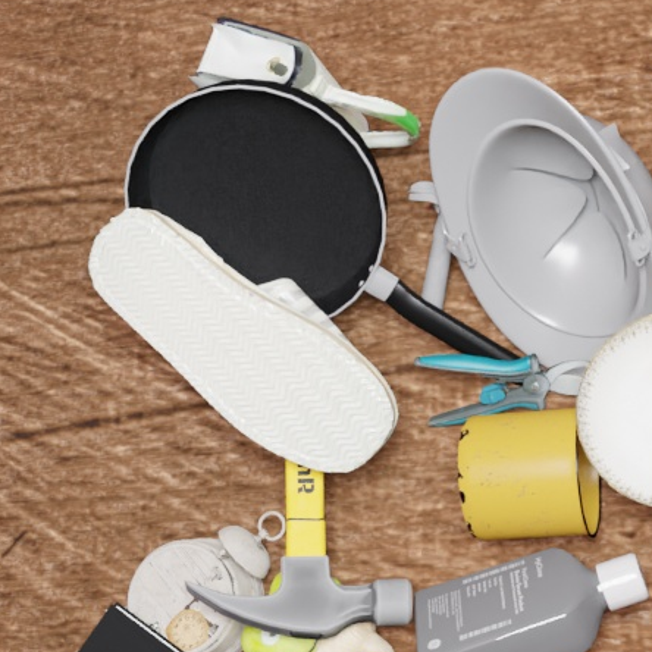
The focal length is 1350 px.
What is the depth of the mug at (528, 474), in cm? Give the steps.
Edges: (457, 479), (600, 479)
Actual size ≈ 11.0 cm
Apparent size = 600 − 457 = 143 px
Depth = focal length × actual size / apparent size = 1350 × 11.0 / 143 = 103.8 cm
